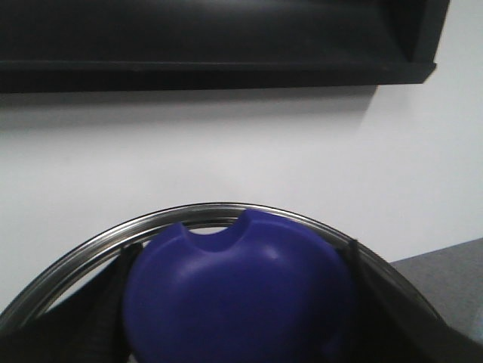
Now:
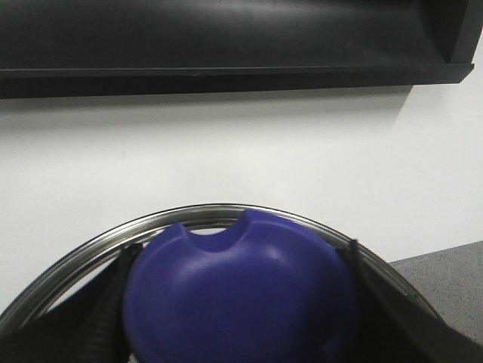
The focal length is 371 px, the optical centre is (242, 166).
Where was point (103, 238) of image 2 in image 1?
moved
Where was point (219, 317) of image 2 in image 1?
moved
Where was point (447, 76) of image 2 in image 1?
[411, 75]
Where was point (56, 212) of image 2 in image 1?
out of view
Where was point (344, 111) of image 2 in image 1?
[308, 113]
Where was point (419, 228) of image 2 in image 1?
[389, 233]
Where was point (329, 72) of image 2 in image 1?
[287, 69]
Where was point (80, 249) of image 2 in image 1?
moved
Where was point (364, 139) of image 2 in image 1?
[330, 142]
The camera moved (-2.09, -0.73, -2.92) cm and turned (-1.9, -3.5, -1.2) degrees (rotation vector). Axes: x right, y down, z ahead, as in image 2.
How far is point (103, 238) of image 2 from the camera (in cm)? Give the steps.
In image 1: it moved, so can't triangulate
Depth: about 18.1 cm
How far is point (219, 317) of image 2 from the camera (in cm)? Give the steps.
In image 1: it moved, so can't triangulate
Depth: about 9.5 cm
